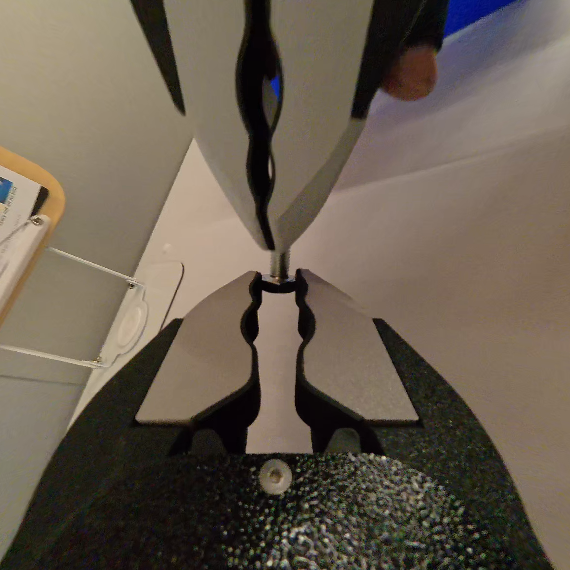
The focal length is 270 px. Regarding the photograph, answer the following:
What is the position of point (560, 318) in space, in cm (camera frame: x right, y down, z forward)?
(12.6, 1.6, 12.5)

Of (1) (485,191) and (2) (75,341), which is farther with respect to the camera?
(2) (75,341)

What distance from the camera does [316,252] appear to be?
237 mm

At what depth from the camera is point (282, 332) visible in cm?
22.3

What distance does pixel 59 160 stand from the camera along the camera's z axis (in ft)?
1.428

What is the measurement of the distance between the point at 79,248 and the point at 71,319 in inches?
4.85

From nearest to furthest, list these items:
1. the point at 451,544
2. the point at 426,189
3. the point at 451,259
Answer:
1. the point at 451,544
2. the point at 451,259
3. the point at 426,189

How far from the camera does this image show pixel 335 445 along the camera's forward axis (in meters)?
0.057

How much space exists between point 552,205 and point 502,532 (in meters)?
0.167

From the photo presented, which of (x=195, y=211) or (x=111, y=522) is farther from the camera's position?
(x=195, y=211)

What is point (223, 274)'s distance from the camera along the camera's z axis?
0.314 metres

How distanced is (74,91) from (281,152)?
0.587m

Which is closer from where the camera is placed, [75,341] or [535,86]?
[535,86]

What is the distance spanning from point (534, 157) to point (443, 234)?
0.200 ft

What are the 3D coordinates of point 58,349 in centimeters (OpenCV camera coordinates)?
(-37.4, 10.7, 42.3)

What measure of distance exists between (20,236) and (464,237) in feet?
1.570

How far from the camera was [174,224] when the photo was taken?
18.77 inches

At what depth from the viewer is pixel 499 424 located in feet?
0.399

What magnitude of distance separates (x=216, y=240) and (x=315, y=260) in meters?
0.176

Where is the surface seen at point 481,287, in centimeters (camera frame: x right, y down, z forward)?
(10.8, 0.2, 14.9)

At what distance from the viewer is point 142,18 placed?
0.268 ft

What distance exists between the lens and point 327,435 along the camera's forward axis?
0.071 meters

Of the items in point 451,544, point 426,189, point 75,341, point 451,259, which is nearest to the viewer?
point 451,544
